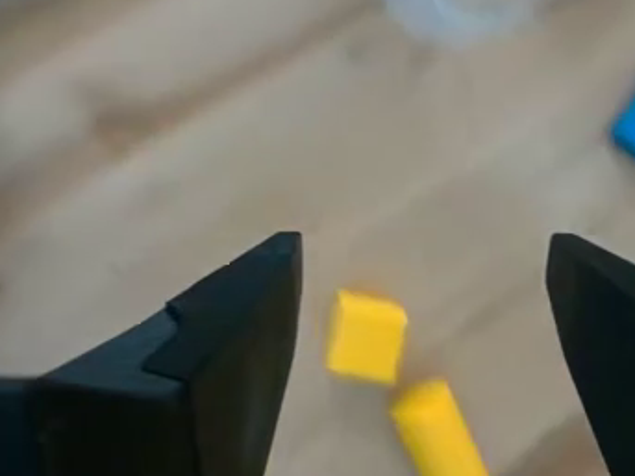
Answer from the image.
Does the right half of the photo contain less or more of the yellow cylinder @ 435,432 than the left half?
more
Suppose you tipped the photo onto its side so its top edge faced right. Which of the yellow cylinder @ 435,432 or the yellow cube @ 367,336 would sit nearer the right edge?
the yellow cube
